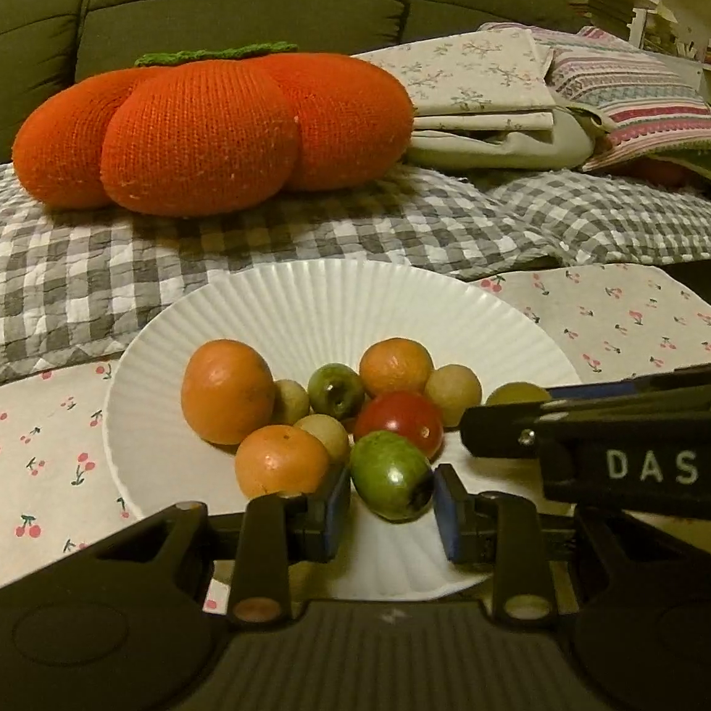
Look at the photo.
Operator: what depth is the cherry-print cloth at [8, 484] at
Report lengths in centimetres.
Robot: approximately 16cm
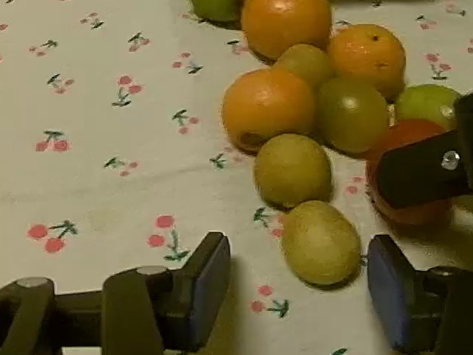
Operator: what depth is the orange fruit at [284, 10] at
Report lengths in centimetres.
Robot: approximately 23cm
